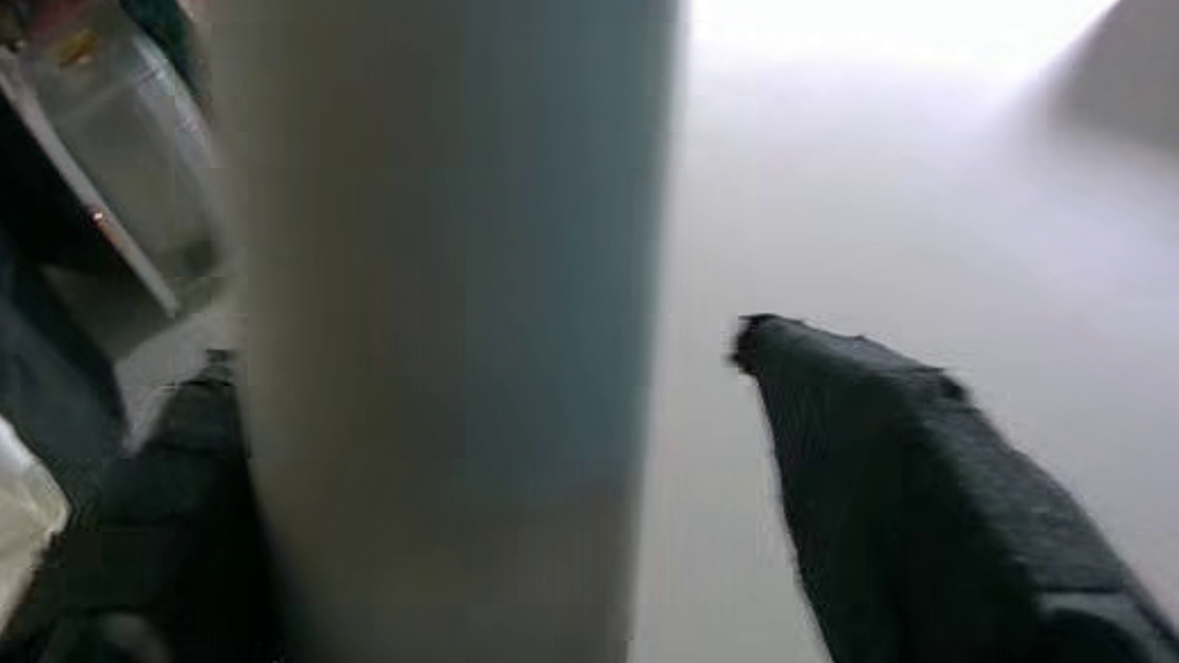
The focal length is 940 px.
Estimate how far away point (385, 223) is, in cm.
5.7
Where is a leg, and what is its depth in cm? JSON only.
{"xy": [441, 303], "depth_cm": 5.9}
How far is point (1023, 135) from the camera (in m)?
0.843
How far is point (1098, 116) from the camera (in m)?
0.838
